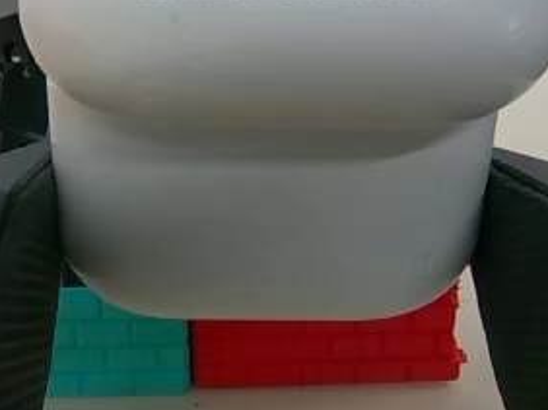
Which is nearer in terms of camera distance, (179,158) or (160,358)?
(179,158)

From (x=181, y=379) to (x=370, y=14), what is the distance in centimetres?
16.8

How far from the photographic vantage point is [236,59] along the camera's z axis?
7.1cm

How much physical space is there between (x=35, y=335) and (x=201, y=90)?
0.102 feet

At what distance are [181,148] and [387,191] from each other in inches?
0.89

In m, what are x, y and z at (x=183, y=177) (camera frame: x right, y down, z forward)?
(-0.010, -0.003, 0.082)

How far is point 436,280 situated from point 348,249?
12 mm

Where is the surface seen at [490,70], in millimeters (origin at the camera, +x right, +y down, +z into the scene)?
(21, -13, 75)

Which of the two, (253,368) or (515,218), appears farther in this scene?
(253,368)

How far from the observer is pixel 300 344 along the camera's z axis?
221 mm

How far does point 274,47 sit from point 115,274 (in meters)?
0.034

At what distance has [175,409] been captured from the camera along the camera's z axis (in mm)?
219

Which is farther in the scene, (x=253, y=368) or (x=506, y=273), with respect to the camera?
(x=253, y=368)

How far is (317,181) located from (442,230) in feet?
0.052

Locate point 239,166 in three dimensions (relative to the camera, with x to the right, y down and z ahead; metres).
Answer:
(-0.004, -0.004, 0.082)

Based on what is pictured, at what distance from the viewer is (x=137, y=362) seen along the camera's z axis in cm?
21.6

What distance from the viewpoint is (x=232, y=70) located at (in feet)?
0.235

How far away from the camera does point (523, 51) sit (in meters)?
0.074

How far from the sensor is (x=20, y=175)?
8.2 cm

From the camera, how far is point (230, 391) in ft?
0.743

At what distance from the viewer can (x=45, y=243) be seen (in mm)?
84
